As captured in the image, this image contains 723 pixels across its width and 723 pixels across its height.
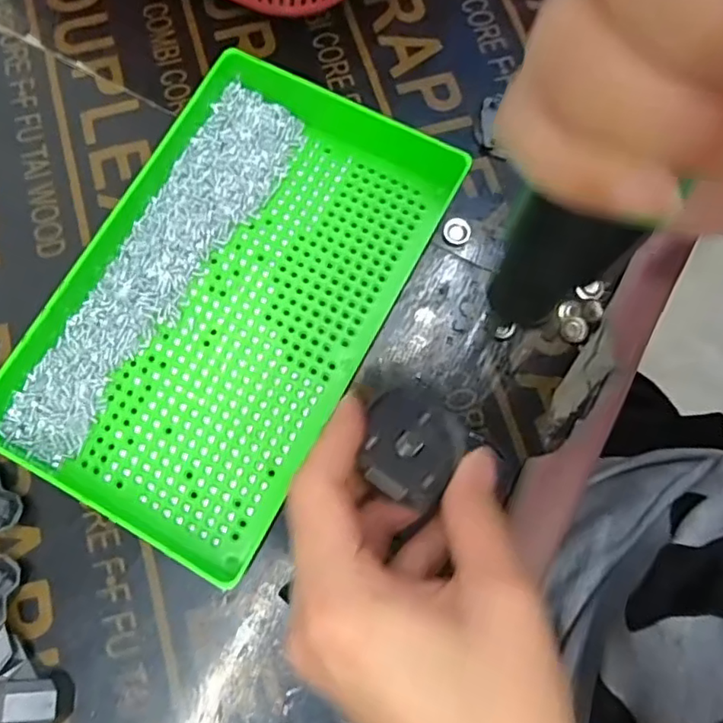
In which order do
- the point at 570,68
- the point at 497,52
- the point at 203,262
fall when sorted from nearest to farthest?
the point at 570,68 → the point at 203,262 → the point at 497,52

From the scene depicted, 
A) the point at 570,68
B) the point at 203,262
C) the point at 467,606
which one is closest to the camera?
the point at 570,68

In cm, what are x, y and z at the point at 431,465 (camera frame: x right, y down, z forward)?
(2.5, 4.1, 23.0)

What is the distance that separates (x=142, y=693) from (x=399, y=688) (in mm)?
154

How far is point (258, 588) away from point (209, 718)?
0.062 m

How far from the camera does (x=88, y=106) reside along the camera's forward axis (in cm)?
34.7

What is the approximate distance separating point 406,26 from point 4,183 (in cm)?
26.6

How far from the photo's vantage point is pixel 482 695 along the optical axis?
0.173 metres

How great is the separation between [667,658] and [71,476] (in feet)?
0.899

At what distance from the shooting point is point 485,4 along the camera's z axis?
0.394m

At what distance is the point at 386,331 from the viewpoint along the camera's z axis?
324 mm

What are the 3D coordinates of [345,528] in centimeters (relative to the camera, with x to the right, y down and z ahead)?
(-0.6, 5.4, 18.6)

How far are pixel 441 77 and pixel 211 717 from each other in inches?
14.81

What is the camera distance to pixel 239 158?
1.054ft

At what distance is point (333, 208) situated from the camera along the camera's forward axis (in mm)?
329

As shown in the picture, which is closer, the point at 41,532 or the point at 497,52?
the point at 41,532

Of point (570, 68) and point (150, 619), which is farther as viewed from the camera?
point (150, 619)

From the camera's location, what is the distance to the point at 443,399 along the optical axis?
1.040 ft

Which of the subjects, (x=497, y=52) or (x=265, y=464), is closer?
(x=265, y=464)

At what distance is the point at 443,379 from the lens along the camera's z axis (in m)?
0.321

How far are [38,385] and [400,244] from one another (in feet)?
0.669

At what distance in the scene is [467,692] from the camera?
0.173 m

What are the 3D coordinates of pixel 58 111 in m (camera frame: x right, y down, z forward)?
(-0.188, -0.153, 0.343)
